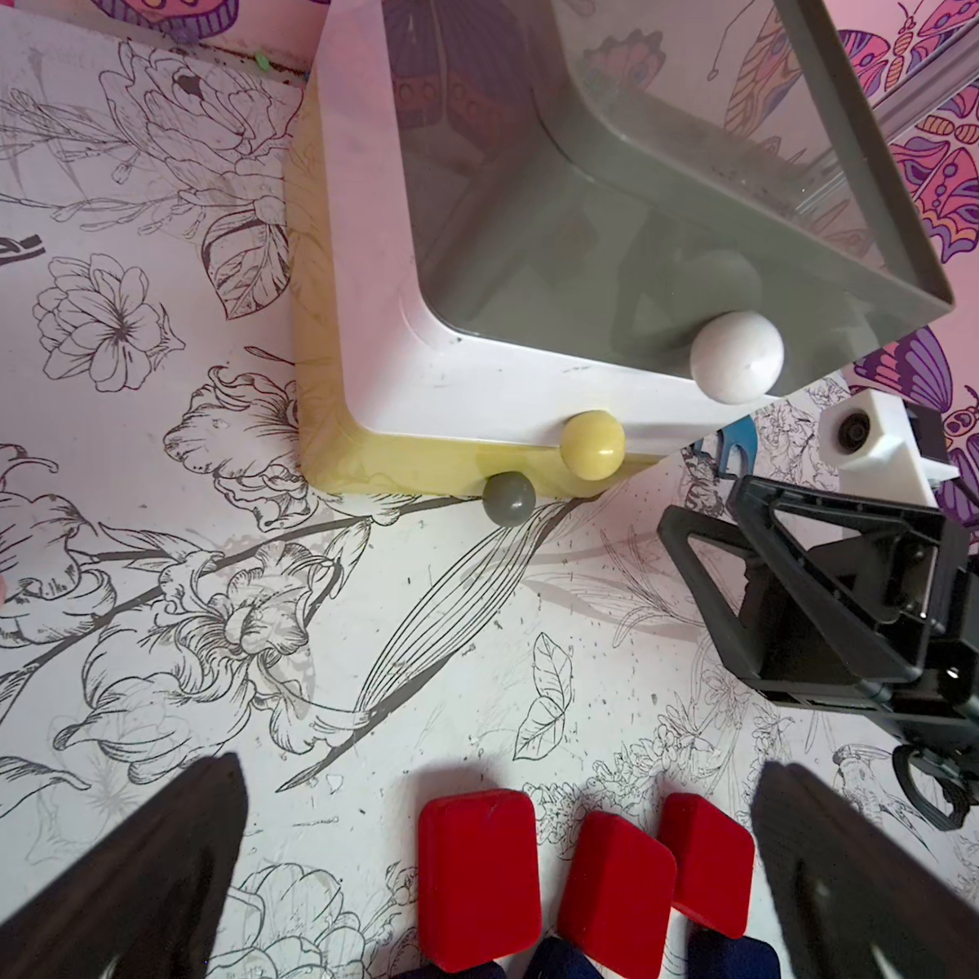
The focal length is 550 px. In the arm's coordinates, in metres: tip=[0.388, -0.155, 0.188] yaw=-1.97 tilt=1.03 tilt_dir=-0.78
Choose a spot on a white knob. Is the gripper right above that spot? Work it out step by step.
White knob: pixel (737, 348)
Where the gripper would land: (282, 774)
Offset right in the image ≈ 0.092 m
Offset up in the image ≈ 0.124 m
Image right, in the arm's axes = (cos(yaw), sin(yaw)) = (cos(-1.97), sin(-1.97)) = (-0.389, -0.921)
Image up, in the arm's axes = (-sin(yaw), cos(yaw)) = (0.921, -0.389)
Move = offset right × image right + offset up × image up = 0.092 × (-0.389, -0.921) + 0.124 × (0.921, -0.389) = (0.078, -0.133) m
Target = tip + move = (0.388, -0.155) + (0.078, -0.133) = (0.466, -0.288) m
Length of the move = √(0.078² + (-0.133)²) = 0.154 m
Lined up (within 0.02 m)? 0.154 ≥ 0.02, so no
